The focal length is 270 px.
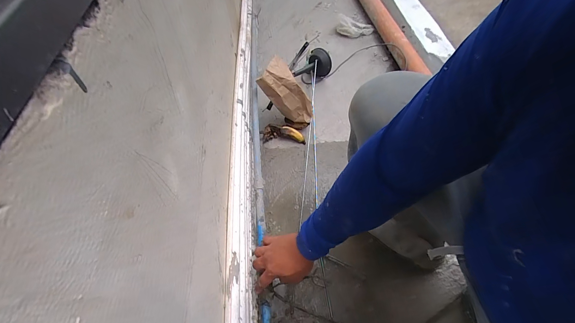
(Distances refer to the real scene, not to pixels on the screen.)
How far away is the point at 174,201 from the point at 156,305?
0.103 metres

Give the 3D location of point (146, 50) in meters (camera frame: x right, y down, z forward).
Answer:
(-0.134, -0.105, 0.254)

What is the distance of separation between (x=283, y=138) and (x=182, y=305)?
0.719m

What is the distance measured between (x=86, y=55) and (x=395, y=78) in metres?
0.444

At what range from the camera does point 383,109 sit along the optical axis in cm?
44.9

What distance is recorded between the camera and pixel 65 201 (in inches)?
5.70

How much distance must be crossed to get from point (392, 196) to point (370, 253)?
1.362ft

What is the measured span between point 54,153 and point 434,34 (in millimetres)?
1593

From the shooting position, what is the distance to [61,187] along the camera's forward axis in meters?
0.143

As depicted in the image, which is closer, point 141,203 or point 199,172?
point 141,203

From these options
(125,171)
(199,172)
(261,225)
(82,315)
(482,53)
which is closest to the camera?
(82,315)

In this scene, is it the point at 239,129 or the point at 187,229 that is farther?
the point at 239,129

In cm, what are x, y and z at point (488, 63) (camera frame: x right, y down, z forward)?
(16.7, -8.1, 22.1)

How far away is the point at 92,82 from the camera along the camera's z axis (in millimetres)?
172

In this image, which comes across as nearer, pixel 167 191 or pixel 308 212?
pixel 167 191

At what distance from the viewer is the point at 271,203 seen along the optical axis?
0.848 m

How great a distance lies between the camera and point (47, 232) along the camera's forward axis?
0.131 m

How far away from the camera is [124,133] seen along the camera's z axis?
0.687ft

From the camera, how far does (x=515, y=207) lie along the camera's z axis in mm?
232

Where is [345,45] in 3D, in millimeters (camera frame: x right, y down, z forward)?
(283, -561, 1294)

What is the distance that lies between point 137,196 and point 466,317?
0.784 meters

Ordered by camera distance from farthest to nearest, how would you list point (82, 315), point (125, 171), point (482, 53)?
1. point (482, 53)
2. point (125, 171)
3. point (82, 315)

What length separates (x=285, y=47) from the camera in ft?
4.320
